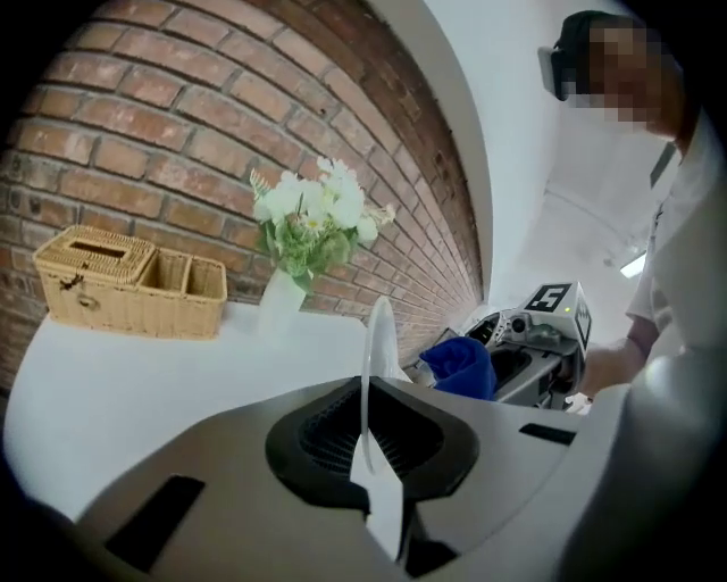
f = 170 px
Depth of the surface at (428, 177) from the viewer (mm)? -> 467mm
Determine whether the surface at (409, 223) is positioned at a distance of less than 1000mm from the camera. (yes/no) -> yes
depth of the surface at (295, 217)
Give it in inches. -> 7in
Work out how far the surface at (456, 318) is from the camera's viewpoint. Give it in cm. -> 211cm
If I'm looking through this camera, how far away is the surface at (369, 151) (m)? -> 0.33m
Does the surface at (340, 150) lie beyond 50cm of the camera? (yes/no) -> no
